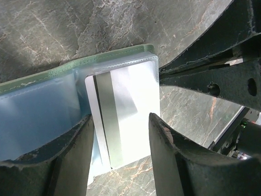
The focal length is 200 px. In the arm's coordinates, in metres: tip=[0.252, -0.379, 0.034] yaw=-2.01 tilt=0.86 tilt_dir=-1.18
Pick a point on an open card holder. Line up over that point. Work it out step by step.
Open card holder: at (109, 58)
Where the gripper would land: (118, 116)
Error right in the image ≈ 0.006 m (measured parallel to the ground, though from here the point appears left of the landing spot)
Error up in the image ≈ 0.042 m
Image right, in the arm's axes = (cos(yaw), sin(yaw)) = (cos(-2.01), sin(-2.01)) = (-0.425, -0.905)
Image up, in the arm's axes = (-sin(yaw), cos(yaw)) = (0.905, -0.425)
Move = error right × image right + error up × image up = 0.006 × (-0.425, -0.905) + 0.042 × (0.905, -0.425) = (0.035, -0.023) m
Target = tip + move = (0.252, -0.379) + (0.035, -0.023) = (0.287, -0.402) m
Distance to move = √(0.035² + (-0.023)²) = 0.042 m
Already lined up (within 0.02 m)? 0.042 ≥ 0.02, so no
